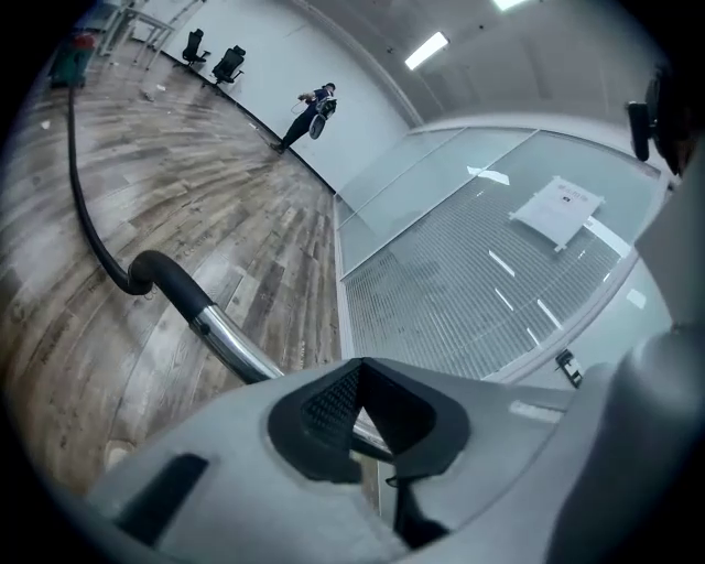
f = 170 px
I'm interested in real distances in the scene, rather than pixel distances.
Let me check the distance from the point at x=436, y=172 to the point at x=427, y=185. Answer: 0.23 m.
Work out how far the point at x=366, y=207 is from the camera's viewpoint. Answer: 2.10 m.
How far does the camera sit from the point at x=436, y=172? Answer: 1.43 m.
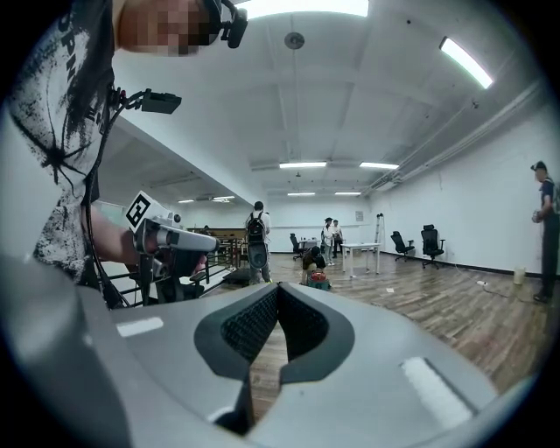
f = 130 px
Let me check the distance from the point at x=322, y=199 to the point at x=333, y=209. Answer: 0.64 m.
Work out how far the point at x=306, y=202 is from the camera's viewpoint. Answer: 5.60 m.
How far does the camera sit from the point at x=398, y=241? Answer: 3.64 m.
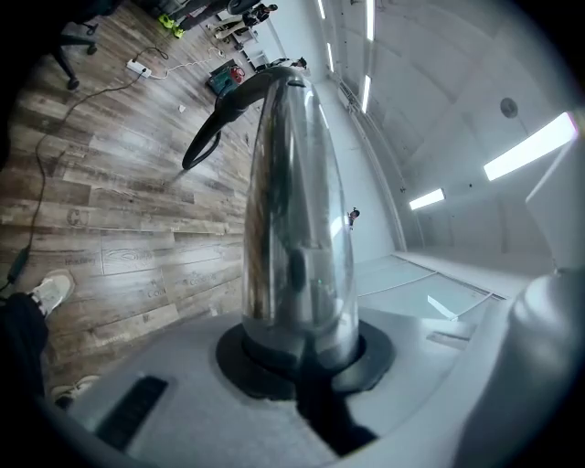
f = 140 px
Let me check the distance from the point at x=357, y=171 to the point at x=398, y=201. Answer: 1.60 m.
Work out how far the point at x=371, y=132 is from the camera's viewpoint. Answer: 3.71 m.
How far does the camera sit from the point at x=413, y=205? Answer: 2.63 m.
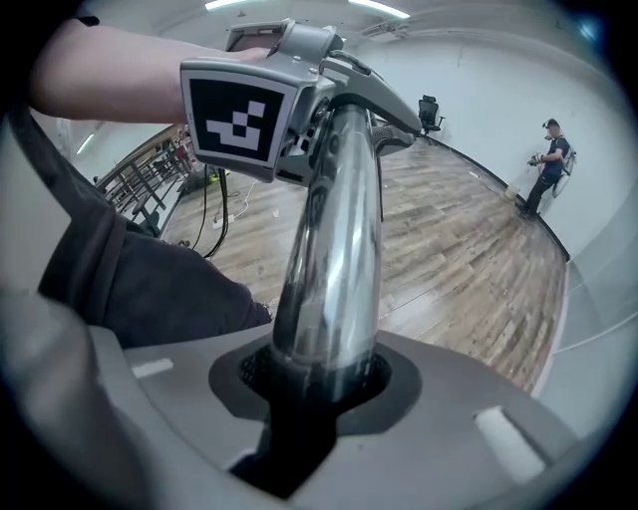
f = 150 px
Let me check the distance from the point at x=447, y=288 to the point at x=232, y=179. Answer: 2.64 m.
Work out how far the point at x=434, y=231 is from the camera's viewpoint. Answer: 1.11 m.
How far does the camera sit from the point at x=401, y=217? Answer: 1.22 m.
